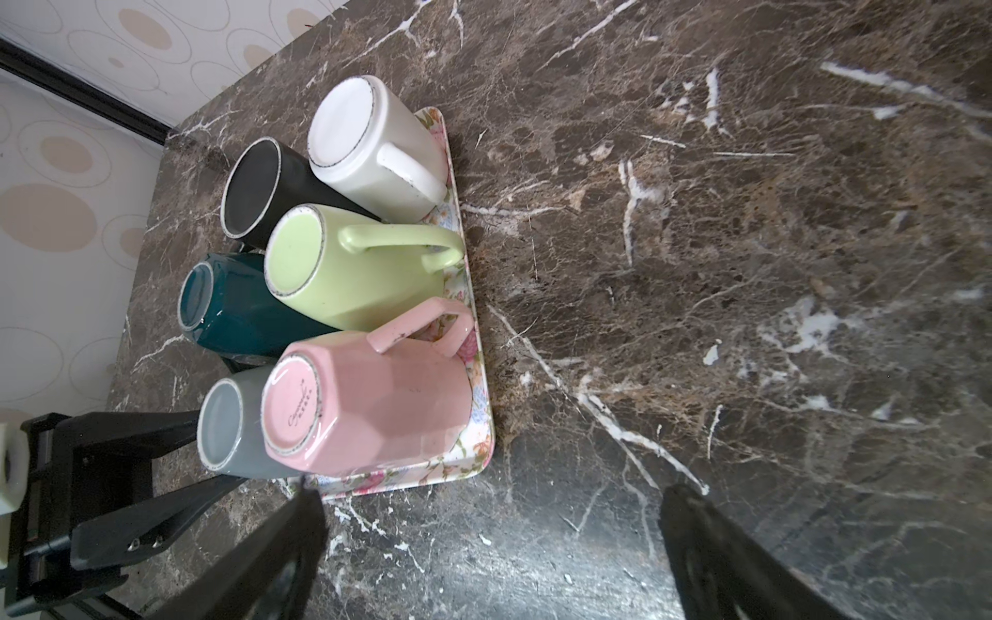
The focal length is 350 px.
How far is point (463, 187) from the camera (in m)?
0.301
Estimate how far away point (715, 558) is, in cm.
7.3
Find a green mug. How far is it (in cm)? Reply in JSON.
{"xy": [353, 269], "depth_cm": 21.3}
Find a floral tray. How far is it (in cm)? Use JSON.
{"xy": [463, 461], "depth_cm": 24.3}
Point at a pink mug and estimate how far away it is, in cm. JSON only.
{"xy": [367, 399], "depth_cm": 16.8}
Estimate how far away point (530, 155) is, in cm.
27.6
